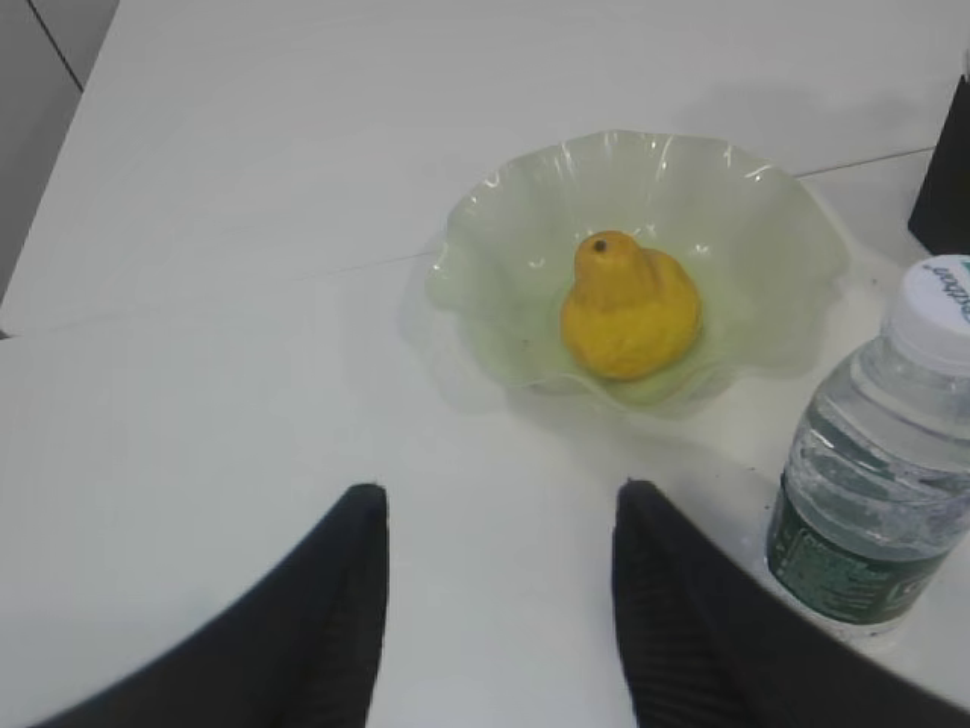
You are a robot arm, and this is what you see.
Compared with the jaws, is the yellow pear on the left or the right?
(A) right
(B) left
(A)
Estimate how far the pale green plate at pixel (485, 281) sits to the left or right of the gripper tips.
0.5 cm left
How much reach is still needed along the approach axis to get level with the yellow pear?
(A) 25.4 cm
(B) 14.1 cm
(A)
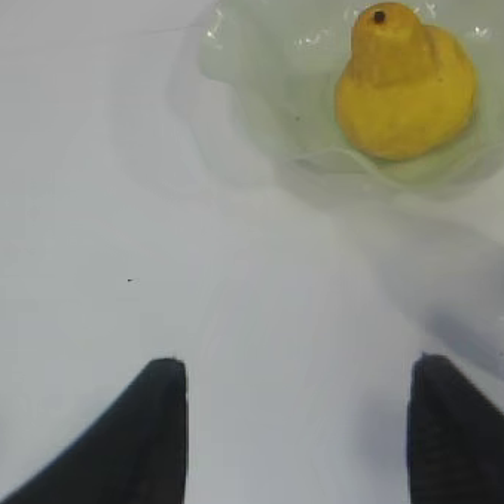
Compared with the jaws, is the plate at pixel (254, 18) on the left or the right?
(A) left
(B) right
(A)
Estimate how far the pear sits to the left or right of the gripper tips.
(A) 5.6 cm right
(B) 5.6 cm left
(A)
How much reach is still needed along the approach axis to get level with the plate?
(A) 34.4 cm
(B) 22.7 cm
(A)
